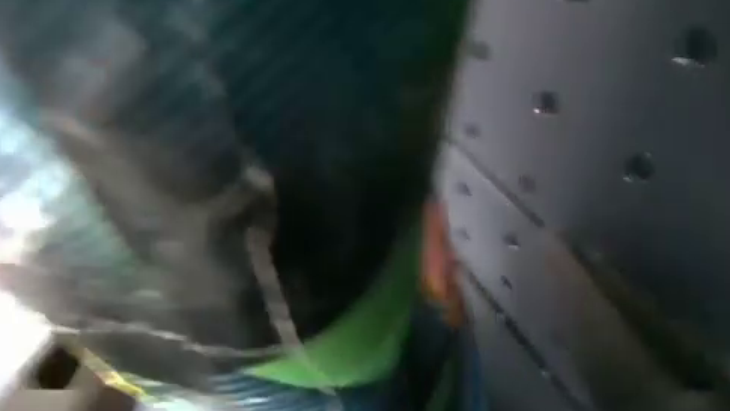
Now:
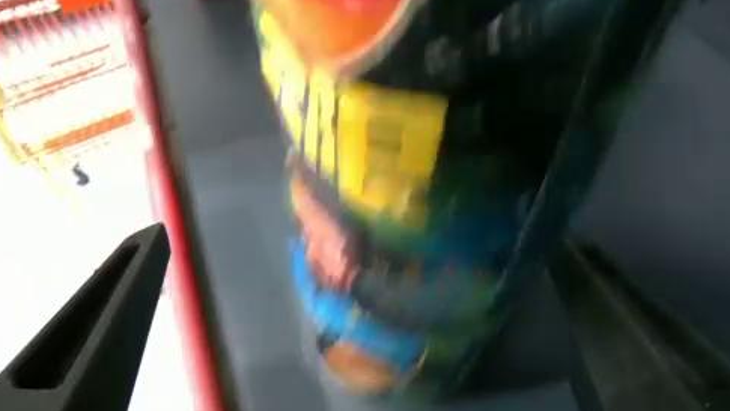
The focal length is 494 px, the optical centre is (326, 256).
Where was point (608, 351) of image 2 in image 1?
on the gripper
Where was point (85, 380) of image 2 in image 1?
on the gripper
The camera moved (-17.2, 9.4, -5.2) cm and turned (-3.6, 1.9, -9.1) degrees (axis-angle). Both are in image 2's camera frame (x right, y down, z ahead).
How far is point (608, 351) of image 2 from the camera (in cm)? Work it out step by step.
Same point in image 1: it moves with the camera, so can't triangulate
Depth by eye ≈ 9.6 cm
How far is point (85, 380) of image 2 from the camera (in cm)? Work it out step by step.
Same point in image 1: it moves with the camera, so can't triangulate
Depth by eye ≈ 7.9 cm
